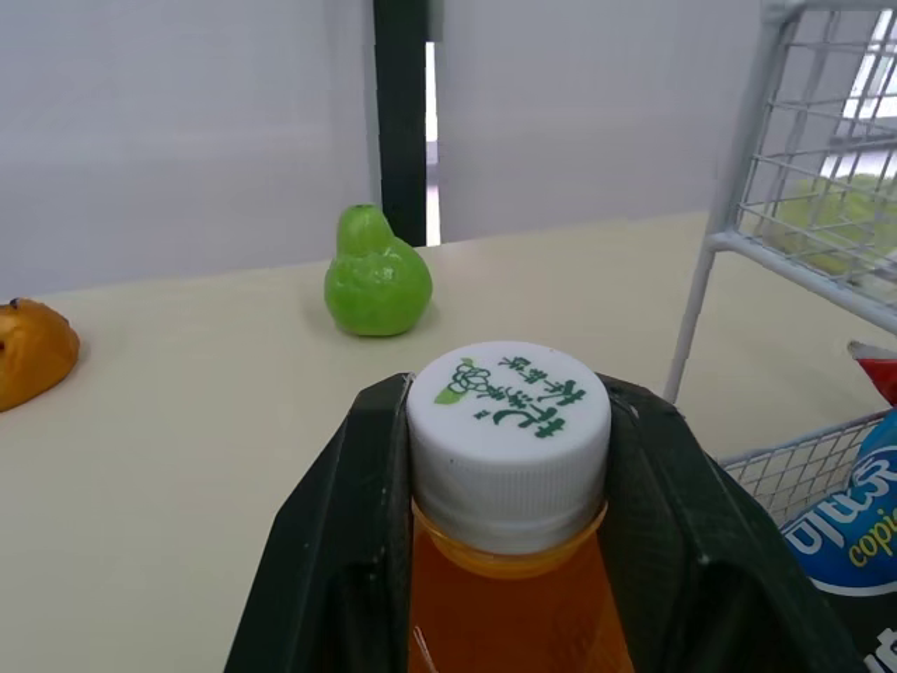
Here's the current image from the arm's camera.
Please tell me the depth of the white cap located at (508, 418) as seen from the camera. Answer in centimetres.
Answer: The white cap located at (508, 418) sits about 7.7 centimetres away.
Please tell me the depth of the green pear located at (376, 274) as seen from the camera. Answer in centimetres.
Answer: The green pear located at (376, 274) sits about 36.2 centimetres away.
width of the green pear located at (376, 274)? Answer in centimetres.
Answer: I'd say 7.0 centimetres.
